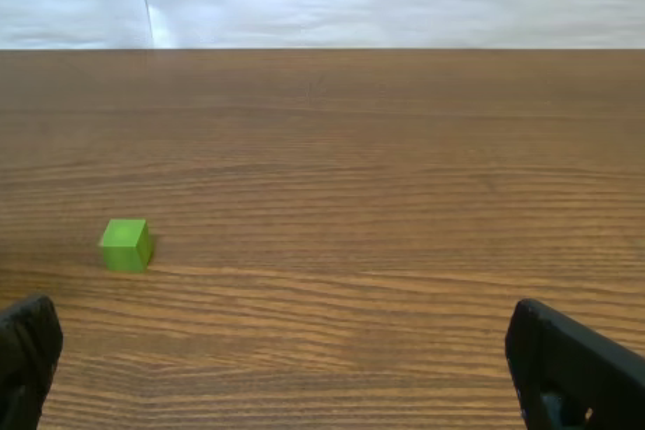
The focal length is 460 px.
Q1. Could you work out how far sideways the hand must move to line up with the small green plastic cube at x=125, y=243?
A1. left: 111 millimetres

Q2. how far is the small green plastic cube at x=125, y=243 in front of gripper along the direction its pointing
A2. roughly 184 millimetres

